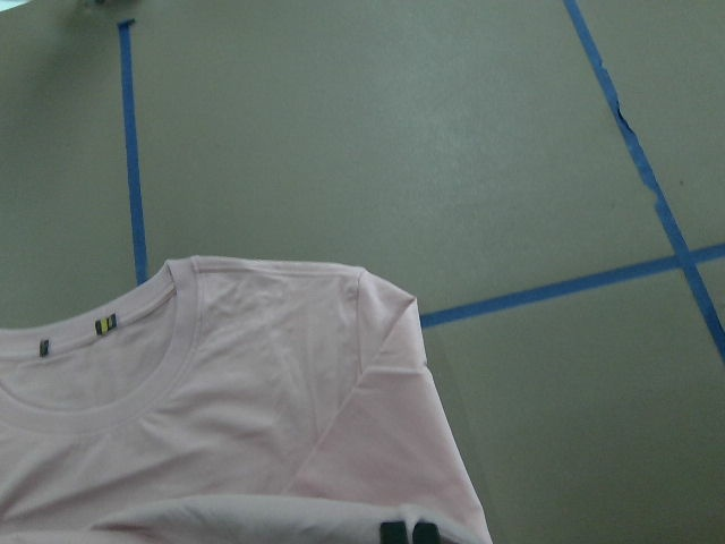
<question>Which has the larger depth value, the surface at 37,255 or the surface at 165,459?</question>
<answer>the surface at 37,255</answer>
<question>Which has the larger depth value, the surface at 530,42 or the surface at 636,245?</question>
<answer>the surface at 530,42</answer>
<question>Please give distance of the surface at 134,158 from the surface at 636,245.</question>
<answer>405 mm</answer>
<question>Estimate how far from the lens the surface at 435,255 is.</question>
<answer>390 mm</answer>
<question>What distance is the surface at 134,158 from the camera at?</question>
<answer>444 mm</answer>
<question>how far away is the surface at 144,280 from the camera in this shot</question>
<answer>405 mm</answer>
